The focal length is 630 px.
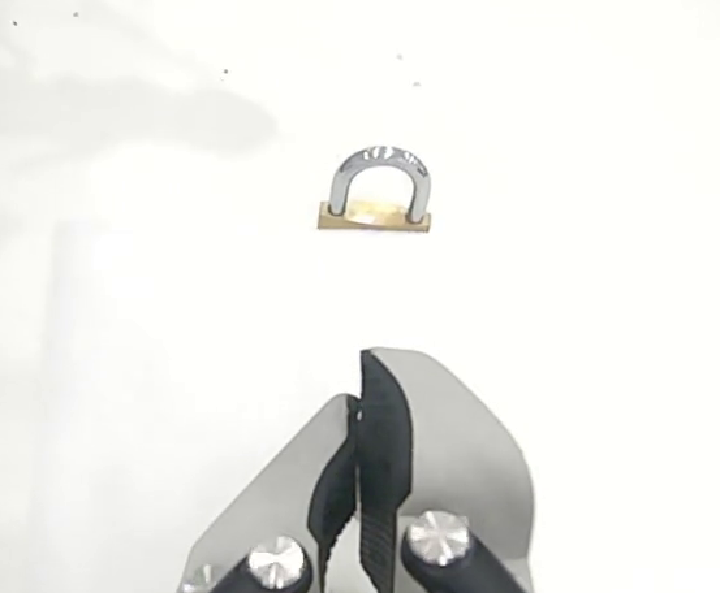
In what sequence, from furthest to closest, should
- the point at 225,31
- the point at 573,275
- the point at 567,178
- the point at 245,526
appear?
the point at 225,31 → the point at 567,178 → the point at 573,275 → the point at 245,526

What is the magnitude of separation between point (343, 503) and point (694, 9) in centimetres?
47.3

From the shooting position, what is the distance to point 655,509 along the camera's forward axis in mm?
225

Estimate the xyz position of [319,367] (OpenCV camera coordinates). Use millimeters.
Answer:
(-13, 26, 241)

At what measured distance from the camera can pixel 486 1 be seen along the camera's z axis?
0.414 m

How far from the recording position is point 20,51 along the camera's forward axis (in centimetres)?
33.1

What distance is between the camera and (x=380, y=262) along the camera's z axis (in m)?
0.277

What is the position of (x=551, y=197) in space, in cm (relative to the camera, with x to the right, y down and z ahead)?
(9.6, -4.9, 31.7)

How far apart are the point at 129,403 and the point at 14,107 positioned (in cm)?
17.8

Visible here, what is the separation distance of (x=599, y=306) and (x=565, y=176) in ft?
0.265

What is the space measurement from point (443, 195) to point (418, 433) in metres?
0.224

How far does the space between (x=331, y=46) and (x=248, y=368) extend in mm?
212

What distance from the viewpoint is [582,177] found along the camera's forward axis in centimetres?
32.8

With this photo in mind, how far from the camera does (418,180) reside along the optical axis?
9.22 inches

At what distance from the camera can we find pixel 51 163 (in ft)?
0.938

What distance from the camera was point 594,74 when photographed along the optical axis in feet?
1.260

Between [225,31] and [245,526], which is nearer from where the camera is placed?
[245,526]

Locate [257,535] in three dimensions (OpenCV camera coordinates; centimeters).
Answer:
(-1.4, 3.4, 8.6)

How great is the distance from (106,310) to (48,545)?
94mm

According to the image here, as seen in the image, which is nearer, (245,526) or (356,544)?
(245,526)

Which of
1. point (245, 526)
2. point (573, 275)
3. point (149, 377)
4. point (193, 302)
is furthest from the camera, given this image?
point (573, 275)

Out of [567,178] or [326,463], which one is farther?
[567,178]

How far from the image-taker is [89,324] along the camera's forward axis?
0.781 ft
